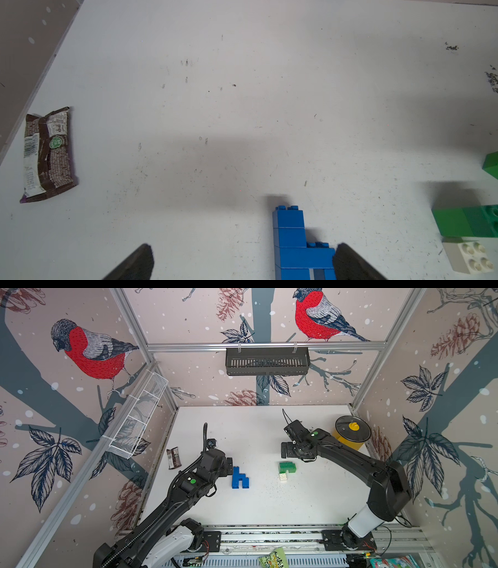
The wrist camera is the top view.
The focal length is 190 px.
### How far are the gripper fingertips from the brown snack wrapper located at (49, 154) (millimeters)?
I estimate 306 mm.

